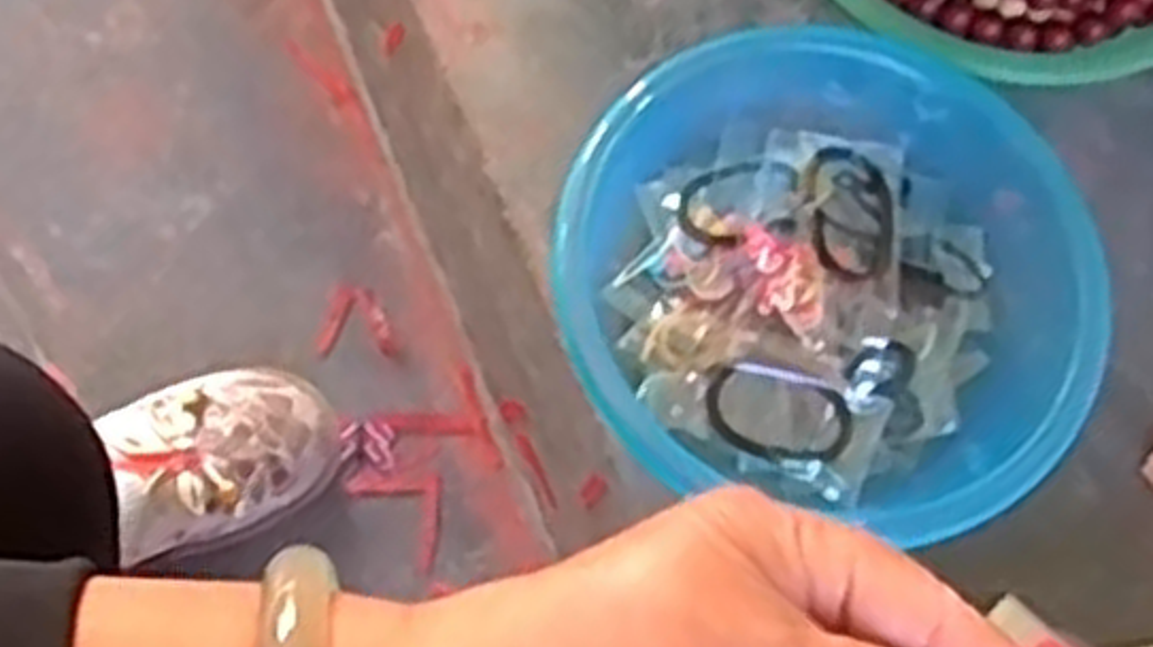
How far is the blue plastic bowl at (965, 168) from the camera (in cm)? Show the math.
Endpoints: (548, 286), (1112, 286)
Physical span ≈ 25.0 cm
Apparent span = 1112 - 548 = 564 px
Focal length ≈ 1460 px
Distance = focal length * physical span / apparent span = 1460 * 25.0 / 564 = 64.7 cm
